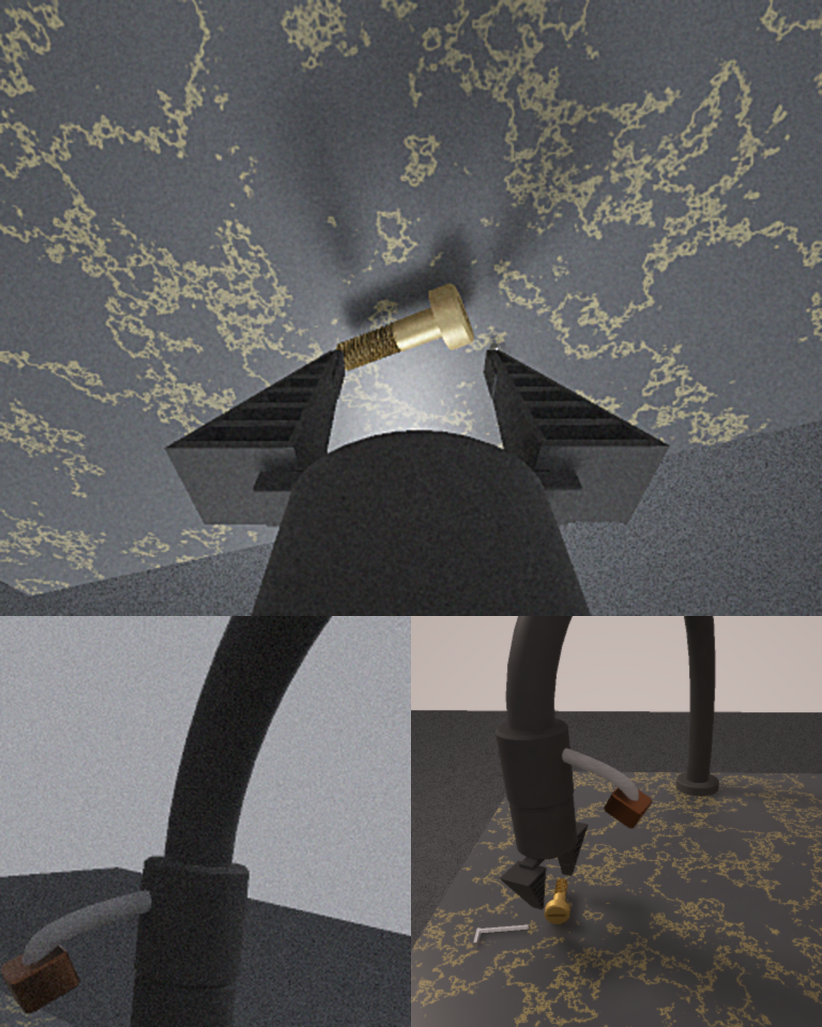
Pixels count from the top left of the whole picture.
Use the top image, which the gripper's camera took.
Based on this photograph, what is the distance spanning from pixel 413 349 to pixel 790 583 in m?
2.847

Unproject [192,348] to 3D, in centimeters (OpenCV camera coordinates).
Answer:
(-12.6, 2.4, 19.3)

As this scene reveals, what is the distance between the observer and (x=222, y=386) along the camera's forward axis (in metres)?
0.206

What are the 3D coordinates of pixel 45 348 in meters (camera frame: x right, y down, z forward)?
(-0.214, 0.024, 0.197)

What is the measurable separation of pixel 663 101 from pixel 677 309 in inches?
3.87

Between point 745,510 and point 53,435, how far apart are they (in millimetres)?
2258

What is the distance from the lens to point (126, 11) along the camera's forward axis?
124 millimetres

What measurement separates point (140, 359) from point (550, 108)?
251 mm

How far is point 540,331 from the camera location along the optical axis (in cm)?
18.1

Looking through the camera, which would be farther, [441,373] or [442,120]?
[441,373]

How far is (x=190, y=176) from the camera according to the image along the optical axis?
0.491 ft

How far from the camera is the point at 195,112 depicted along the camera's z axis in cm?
13.8

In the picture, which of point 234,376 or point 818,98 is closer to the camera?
point 818,98

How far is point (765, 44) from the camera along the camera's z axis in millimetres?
122

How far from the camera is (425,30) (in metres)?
0.123

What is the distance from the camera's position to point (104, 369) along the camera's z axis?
0.665 feet

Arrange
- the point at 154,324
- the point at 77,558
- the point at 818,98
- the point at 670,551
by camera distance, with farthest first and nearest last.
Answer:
1. the point at 670,551
2. the point at 77,558
3. the point at 154,324
4. the point at 818,98
